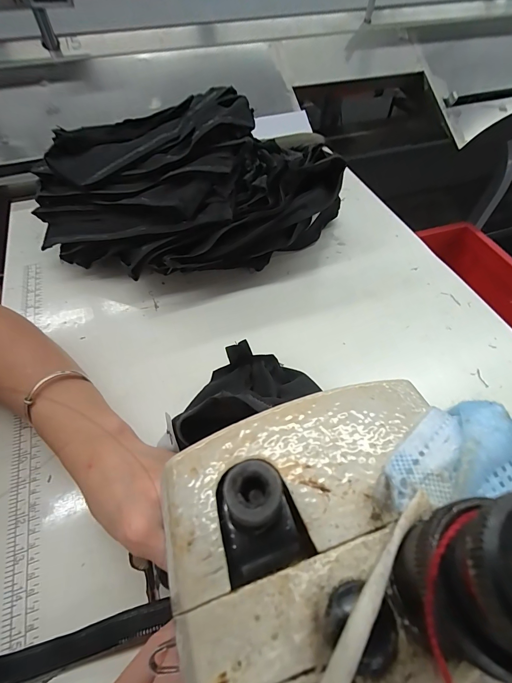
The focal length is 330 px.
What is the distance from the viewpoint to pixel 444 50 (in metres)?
0.902

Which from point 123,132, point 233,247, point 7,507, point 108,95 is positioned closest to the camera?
point 7,507

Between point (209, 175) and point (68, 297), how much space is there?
0.219 metres

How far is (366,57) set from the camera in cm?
84.5

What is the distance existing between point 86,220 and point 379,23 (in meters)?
1.006

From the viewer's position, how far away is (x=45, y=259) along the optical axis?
0.436 m

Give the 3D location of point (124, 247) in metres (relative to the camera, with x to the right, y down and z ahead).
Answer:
(-0.147, -0.105, 0.368)

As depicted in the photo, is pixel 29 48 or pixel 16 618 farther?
pixel 29 48

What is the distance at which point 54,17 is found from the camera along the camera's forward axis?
0.787 metres

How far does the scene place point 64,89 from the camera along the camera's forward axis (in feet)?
2.313

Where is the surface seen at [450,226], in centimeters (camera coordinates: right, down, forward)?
(57.8, -34.2, 98.3)

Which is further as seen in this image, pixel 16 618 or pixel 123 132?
pixel 123 132

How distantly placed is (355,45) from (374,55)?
0.060m

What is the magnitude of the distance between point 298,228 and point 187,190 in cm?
12.7

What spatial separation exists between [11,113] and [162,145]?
572 millimetres

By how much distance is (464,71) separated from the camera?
36.76 inches

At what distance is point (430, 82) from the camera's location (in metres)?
0.844

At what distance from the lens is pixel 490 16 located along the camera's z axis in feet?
3.068

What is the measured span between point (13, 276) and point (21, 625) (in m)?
0.374

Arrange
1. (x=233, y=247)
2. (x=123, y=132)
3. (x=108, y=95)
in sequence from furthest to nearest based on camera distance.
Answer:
(x=108, y=95)
(x=123, y=132)
(x=233, y=247)

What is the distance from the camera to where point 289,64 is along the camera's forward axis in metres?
0.840

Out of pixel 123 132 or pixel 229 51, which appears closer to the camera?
pixel 123 132

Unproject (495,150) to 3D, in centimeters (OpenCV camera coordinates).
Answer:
(85.8, -68.4, 118.4)
